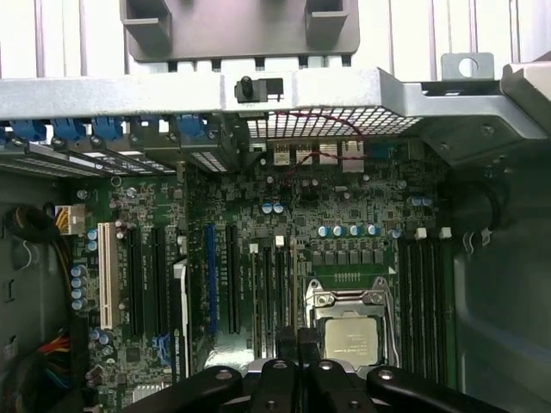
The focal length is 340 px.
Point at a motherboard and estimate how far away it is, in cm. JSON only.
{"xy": [198, 264], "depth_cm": 23.7}
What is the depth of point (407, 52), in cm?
31.2
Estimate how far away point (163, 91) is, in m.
0.14
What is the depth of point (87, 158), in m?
0.21
